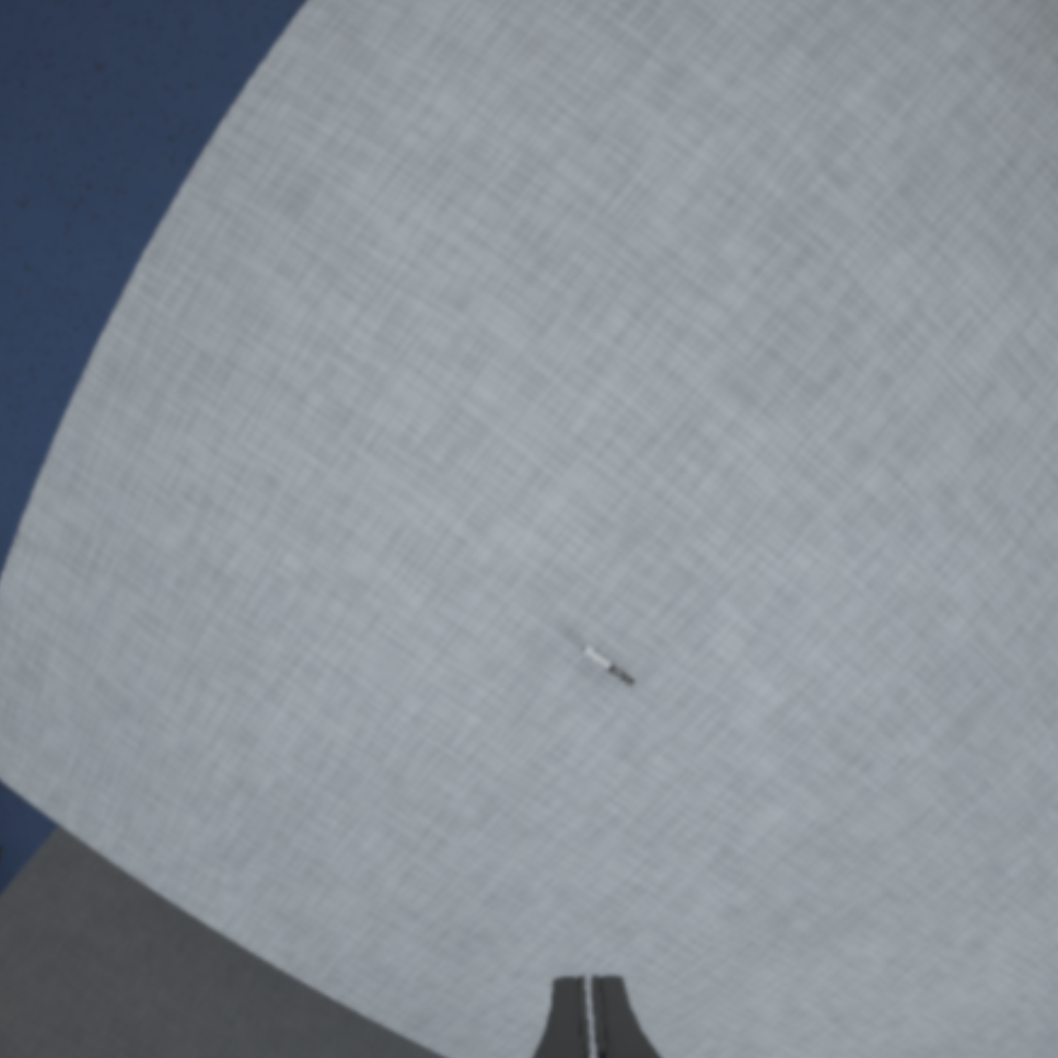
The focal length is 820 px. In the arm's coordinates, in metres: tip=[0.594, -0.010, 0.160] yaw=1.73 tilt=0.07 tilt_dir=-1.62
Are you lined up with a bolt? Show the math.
Bolt: at (607, 665)
Where the gripper would land: (589, 680)
Error right in the image ≈ 0.005 m
Error up in the image ≈ 0.007 m
Image right, in the arm's axes = (cos(yaw), sin(yaw)) = (cos(1.73), sin(1.73)) = (-0.159, 0.987)
Image up, in the arm's axes = (-sin(yaw), cos(yaw)) = (-0.987, -0.159)
Move = error right · image right + error up · image up = 0.005 · (-0.159, 0.987) + 0.007 · (-0.987, -0.159) = (-0.008, 0.004) m
New position = tip + move = (0.594, -0.010) + (-0.008, 0.004) = (0.586, -0.006) m
Distance to move = √((-0.008)² + 0.004²) = 0.009 m
Lined up (within 0.02 m)? 0.009 < 0.02, so yes
